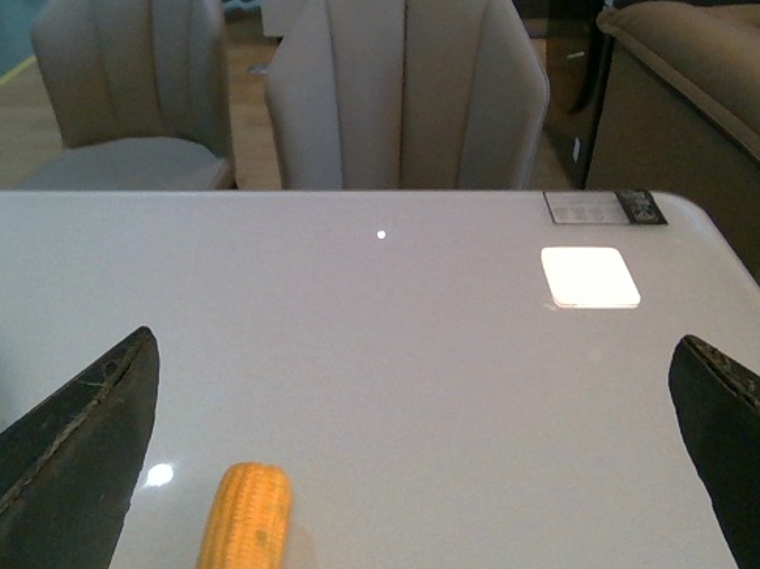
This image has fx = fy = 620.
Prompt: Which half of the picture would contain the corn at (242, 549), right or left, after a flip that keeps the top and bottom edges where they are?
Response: right

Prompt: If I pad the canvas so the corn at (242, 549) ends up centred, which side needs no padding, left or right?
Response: right

